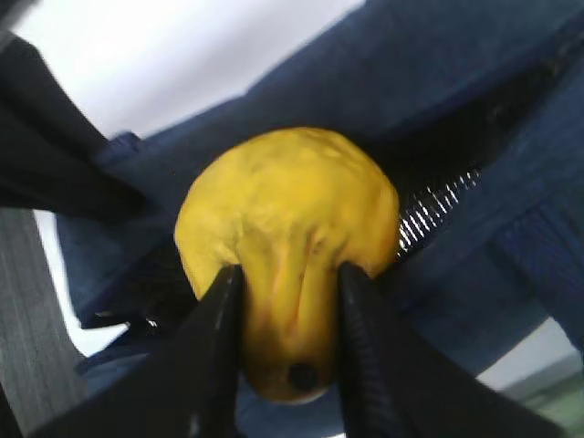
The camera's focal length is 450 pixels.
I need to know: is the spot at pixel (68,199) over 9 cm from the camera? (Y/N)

Y

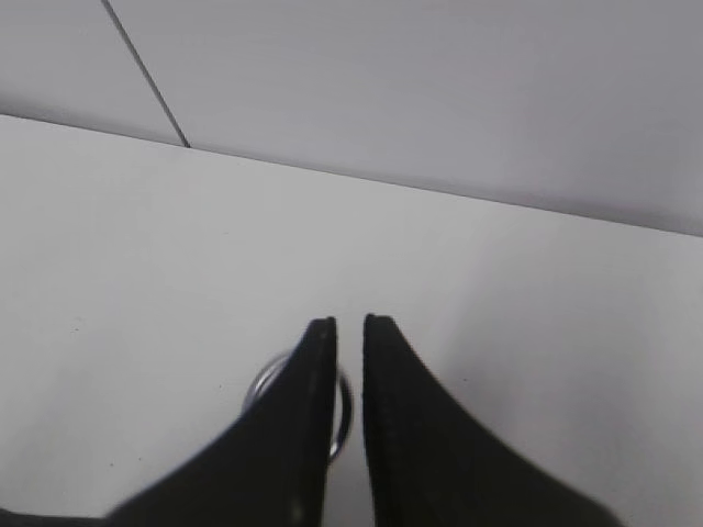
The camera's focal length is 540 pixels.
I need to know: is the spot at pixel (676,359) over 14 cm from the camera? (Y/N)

Y

